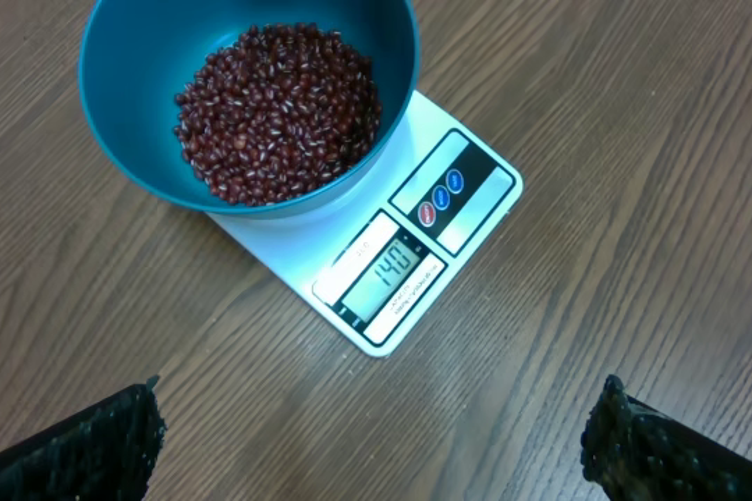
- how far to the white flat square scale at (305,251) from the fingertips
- 0.193 m
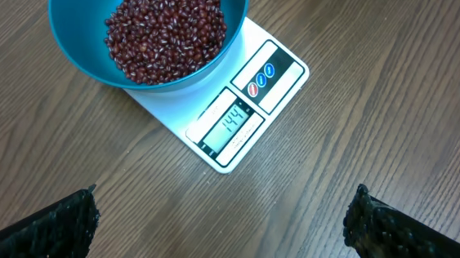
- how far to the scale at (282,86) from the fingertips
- 0.213 m
